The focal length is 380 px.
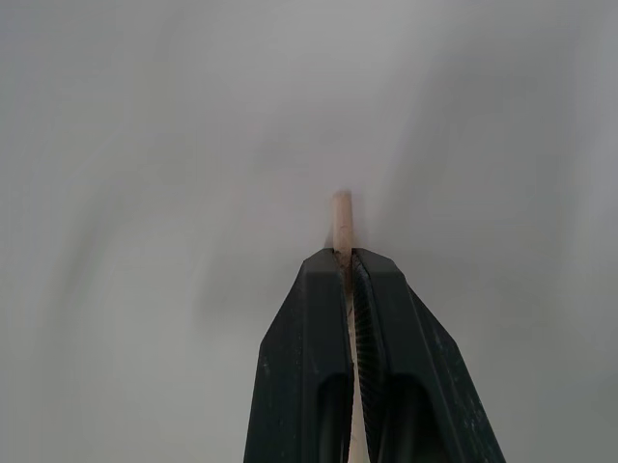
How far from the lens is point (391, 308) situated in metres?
0.069

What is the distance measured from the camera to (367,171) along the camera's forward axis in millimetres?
104

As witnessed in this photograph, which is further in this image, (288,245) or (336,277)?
(288,245)

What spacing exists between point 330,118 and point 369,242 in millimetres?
36

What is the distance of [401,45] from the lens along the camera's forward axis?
104mm

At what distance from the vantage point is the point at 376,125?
0.104 metres

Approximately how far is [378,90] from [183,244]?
6.8cm

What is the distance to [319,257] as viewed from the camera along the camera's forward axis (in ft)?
0.305

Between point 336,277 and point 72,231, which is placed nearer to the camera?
point 336,277

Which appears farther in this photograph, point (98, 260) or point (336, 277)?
point (98, 260)

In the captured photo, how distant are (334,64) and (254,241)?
5.3 cm

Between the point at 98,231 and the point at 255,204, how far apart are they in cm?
4.4

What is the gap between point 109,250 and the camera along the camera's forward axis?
0.105 m

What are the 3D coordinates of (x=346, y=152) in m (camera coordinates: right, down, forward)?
(0.010, -0.022, 0.104)

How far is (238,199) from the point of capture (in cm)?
10.4

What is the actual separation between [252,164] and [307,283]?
4.3cm

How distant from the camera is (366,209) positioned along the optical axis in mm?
104

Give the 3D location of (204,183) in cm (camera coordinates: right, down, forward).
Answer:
(-2.9, -1.4, 10.4)

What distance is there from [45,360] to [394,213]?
0.106 meters

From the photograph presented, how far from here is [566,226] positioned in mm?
108

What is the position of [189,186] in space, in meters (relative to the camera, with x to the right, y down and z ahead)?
(-0.033, -0.013, 0.104)
